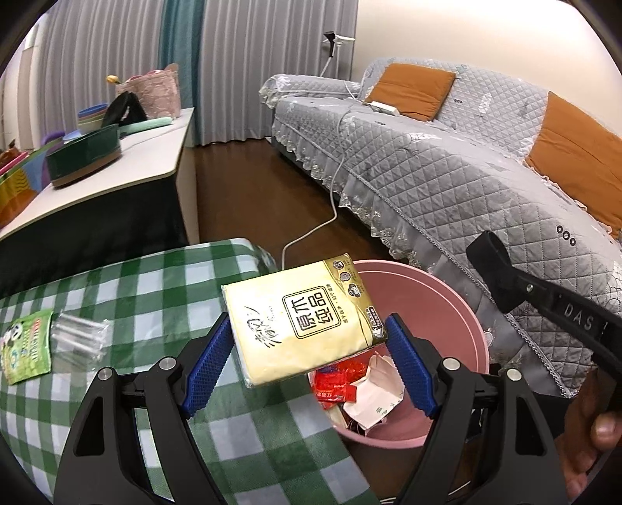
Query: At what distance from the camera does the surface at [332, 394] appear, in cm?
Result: 35.7 cm
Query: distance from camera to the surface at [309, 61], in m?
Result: 1.631 m
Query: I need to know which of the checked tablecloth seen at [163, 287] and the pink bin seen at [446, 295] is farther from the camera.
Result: the pink bin
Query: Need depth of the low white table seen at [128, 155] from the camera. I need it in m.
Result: 0.277 m
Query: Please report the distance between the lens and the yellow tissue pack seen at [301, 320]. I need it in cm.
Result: 10.6 cm
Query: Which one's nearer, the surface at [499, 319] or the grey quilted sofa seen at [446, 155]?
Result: the surface at [499, 319]
